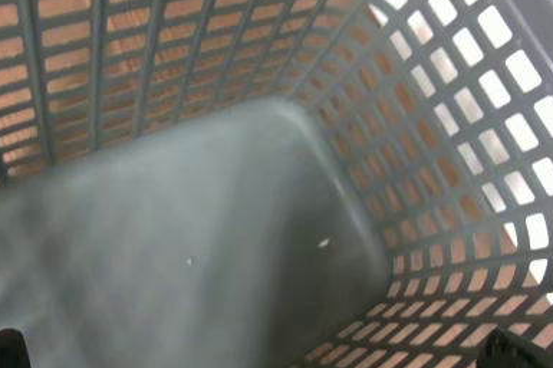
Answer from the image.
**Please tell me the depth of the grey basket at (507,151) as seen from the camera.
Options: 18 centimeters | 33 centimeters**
33 centimeters

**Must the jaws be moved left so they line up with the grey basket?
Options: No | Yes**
No

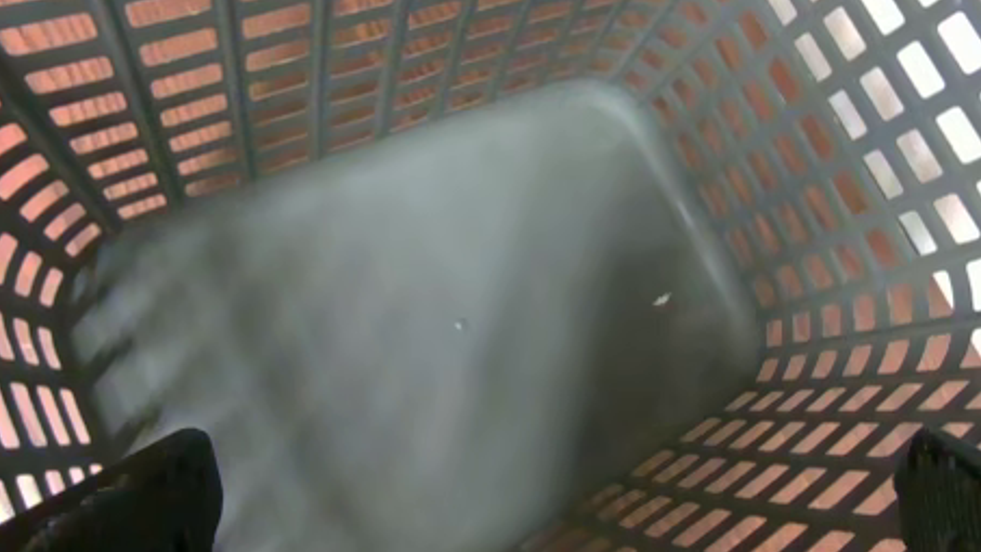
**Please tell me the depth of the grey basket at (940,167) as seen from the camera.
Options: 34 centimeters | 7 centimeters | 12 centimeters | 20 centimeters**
34 centimeters

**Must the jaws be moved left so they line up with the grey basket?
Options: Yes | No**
No

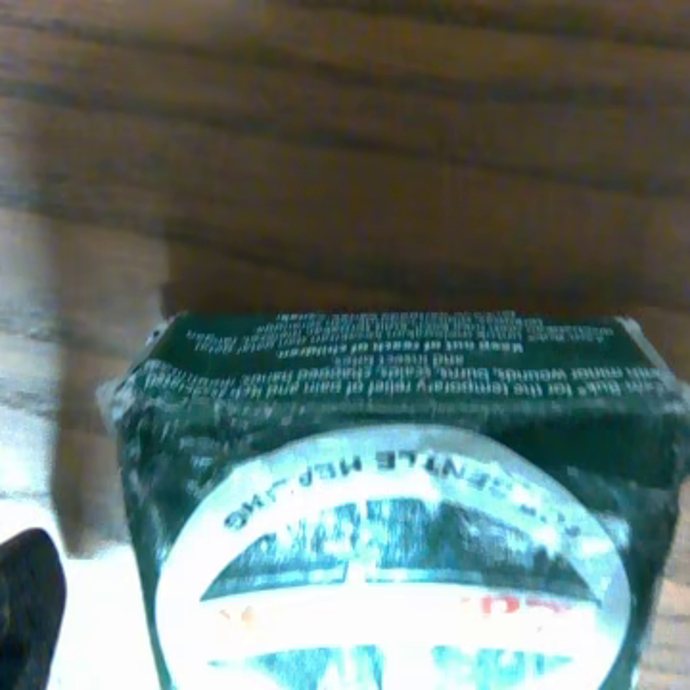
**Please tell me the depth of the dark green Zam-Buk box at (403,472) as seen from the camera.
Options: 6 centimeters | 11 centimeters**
6 centimeters

